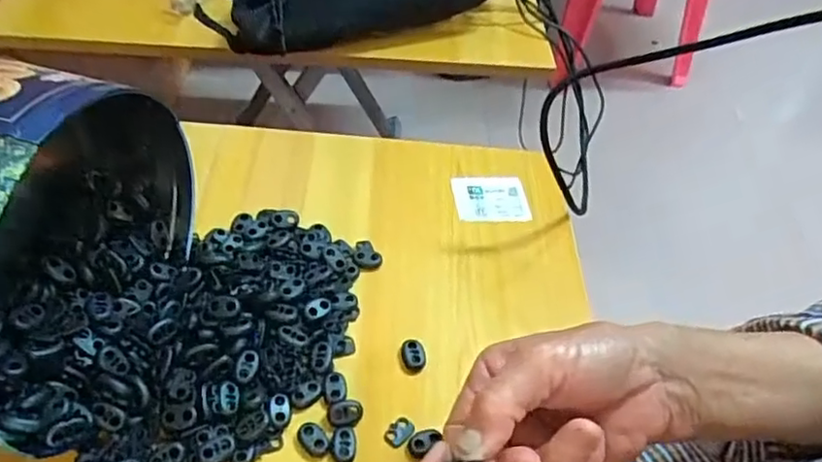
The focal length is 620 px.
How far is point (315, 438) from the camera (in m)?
0.366
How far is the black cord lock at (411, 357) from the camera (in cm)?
40.8
